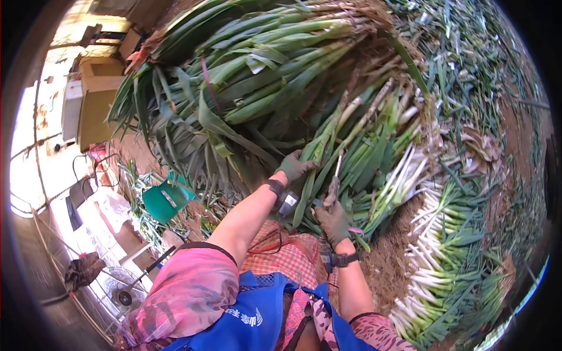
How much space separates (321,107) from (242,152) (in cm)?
28.0

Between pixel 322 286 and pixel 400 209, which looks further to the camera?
pixel 400 209

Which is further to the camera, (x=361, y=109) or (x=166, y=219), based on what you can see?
(x=166, y=219)

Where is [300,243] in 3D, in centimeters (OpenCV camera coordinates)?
(5.2, 21.4, 58.2)

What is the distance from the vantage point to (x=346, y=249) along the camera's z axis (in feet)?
1.339

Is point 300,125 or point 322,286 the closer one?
point 322,286

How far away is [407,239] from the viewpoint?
2.592 ft

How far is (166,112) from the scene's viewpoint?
1.263 ft

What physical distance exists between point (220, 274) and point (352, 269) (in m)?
0.323

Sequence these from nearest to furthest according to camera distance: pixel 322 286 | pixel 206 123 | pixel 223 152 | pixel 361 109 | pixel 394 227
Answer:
pixel 322 286 < pixel 206 123 < pixel 223 152 < pixel 361 109 < pixel 394 227

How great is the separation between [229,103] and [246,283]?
0.392 metres

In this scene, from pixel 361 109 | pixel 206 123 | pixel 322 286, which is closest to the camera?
pixel 322 286

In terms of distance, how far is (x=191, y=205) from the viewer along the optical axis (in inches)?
56.87

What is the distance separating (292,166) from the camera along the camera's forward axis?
1.580 feet

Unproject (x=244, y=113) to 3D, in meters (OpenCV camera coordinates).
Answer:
(-0.095, -0.158, 0.399)

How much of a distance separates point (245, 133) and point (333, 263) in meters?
0.426

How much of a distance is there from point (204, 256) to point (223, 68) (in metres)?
0.372

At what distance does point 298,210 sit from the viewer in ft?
1.937

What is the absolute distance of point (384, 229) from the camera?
101.4cm

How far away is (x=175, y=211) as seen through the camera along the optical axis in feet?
3.408

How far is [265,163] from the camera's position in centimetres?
57.4

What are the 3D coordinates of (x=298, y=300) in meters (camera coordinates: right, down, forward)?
(0.017, 0.146, 0.183)

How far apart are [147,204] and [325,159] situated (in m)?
1.069
